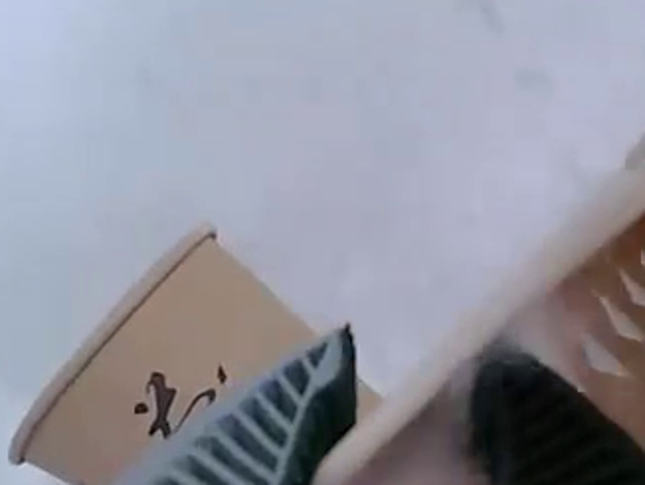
### Which one is more in the foreground, the point at x=351, y=456 or the point at x=78, y=422?
the point at x=351, y=456

### How far is the point at x=183, y=185 from where the picture was taken, in centimetres? Roughly is fine.
~27 cm

### Give me the range from the camera to the point at x=52, y=246. Report lengths in centimetres. Roughly is fine.
~28 cm

### Please report the distance between the lens and the point at x=515, y=438. Report lengths in centimetres. Roughly is fine.
~11 cm

### Depth to the point at x=34, y=169, please. Report lengths in centimetres. Roughly is fine.
~27 cm

